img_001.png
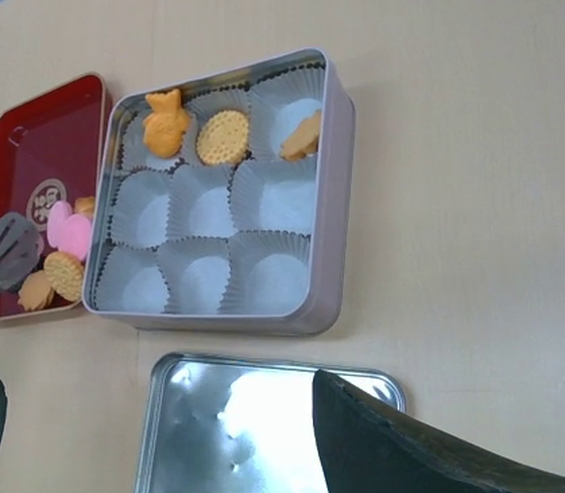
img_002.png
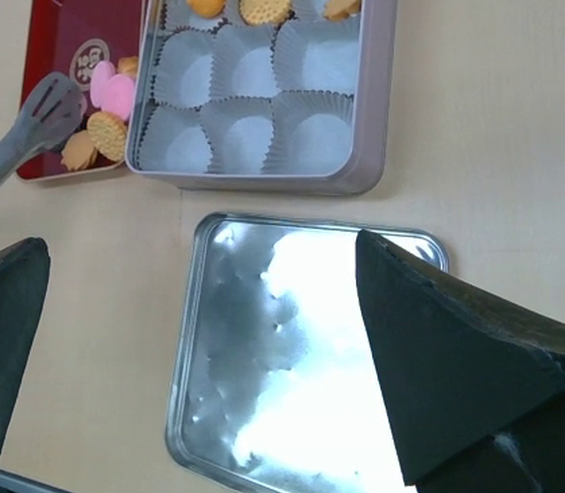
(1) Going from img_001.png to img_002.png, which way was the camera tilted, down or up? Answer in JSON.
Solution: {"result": "down"}
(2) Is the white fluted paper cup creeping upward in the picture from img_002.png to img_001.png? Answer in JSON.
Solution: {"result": "no"}
